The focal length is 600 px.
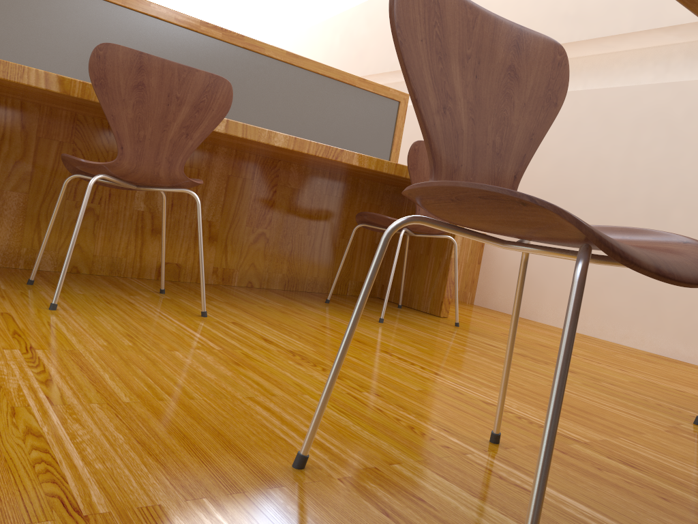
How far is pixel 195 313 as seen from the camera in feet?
5.90

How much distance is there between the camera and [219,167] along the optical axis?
7.99ft

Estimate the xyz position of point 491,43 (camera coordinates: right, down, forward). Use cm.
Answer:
(21, -33, 91)

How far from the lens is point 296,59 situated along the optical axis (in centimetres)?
261

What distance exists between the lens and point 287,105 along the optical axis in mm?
2623

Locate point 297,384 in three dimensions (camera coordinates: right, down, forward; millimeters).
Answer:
(-104, 248, 1223)

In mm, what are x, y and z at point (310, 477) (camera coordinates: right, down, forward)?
(-50, 283, 793)

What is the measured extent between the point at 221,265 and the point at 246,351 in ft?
3.68

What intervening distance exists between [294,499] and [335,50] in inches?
184

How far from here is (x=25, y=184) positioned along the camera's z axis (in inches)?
80.3

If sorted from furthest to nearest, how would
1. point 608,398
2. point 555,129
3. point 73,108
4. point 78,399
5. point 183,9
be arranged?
point 183,9 > point 555,129 > point 73,108 > point 608,398 > point 78,399

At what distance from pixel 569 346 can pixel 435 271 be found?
2159 millimetres

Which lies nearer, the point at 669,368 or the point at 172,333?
the point at 172,333

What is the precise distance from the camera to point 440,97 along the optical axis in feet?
2.75

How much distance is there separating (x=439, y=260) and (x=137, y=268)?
1276 mm

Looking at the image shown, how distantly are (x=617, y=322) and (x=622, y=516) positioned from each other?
84.9 inches

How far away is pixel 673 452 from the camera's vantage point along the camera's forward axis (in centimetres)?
119

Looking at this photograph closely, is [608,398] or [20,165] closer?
[608,398]

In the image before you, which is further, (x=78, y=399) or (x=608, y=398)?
(x=608, y=398)

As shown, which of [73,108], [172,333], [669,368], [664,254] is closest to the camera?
[664,254]

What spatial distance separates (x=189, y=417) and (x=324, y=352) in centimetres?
65

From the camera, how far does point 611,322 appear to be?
2837mm

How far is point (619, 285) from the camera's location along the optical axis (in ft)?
9.25
